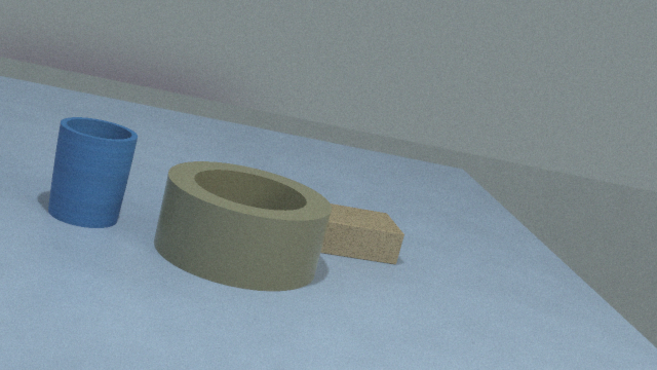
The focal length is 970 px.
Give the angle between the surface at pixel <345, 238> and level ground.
90°.
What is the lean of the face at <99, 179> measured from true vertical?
2°.
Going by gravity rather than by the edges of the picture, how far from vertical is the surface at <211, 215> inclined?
0°.
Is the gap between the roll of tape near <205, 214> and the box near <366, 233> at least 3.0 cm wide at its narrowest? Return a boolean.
False
